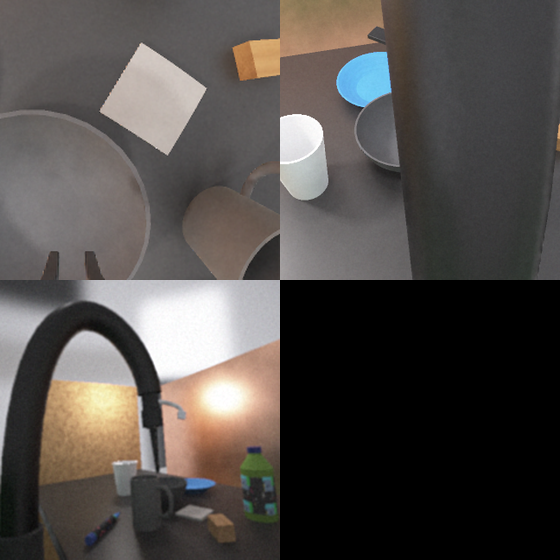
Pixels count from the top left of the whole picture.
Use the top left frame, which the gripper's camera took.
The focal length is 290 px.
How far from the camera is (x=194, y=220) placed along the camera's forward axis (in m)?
0.235

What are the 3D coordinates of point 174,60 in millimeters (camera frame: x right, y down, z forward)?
(31, -67, 242)

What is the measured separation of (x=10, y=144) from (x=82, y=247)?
0.340 feet

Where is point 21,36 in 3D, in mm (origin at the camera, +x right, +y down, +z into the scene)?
(-92, -87, 212)

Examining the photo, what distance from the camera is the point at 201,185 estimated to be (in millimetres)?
257

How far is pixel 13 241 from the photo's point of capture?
0.716ft

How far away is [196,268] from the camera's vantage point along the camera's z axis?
265 millimetres

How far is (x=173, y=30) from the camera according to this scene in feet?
0.786

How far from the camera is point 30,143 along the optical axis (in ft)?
0.677

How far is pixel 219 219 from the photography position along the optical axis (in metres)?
0.205

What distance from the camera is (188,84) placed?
0.240 metres
